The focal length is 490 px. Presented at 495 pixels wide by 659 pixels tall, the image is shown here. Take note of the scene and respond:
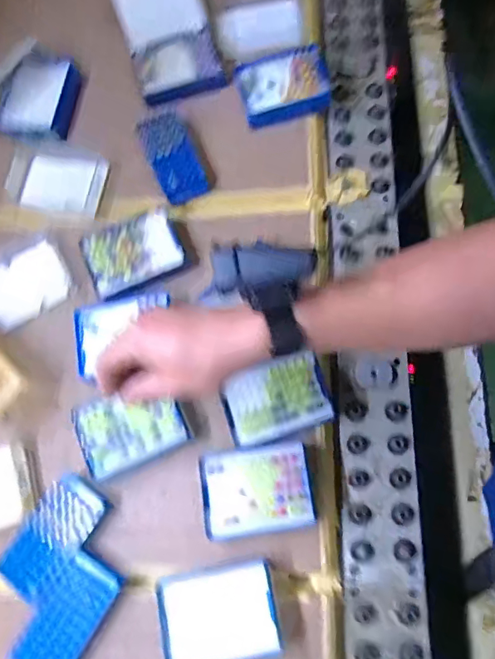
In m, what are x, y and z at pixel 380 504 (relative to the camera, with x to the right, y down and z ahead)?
(0.136, 0.178, 0.482)

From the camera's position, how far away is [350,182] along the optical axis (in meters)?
0.600

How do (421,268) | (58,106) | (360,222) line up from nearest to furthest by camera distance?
(421,268) → (360,222) → (58,106)

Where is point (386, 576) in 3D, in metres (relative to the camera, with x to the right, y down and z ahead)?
(0.137, 0.243, 0.459)

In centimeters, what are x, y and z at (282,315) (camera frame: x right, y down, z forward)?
(2.7, -0.9, 36.1)

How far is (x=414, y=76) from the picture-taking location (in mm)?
741

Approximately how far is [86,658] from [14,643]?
68 mm

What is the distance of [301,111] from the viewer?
611 mm

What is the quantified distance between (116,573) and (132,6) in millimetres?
679

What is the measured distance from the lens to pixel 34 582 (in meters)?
0.472

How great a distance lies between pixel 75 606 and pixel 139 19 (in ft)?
2.285

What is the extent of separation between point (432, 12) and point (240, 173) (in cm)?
37.7

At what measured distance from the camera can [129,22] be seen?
0.680 metres

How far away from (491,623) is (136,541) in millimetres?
379

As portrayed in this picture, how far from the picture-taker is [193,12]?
66.6 centimetres

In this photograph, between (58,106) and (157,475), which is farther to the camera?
(58,106)

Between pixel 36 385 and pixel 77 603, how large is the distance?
218mm

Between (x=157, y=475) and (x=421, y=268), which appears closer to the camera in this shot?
(x=421, y=268)

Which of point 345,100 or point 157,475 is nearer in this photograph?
point 157,475

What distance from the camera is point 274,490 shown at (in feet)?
1.508

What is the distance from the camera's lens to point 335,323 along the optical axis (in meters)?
0.376

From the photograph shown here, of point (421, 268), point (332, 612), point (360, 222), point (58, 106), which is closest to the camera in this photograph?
point (421, 268)

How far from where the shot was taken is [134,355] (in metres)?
0.390
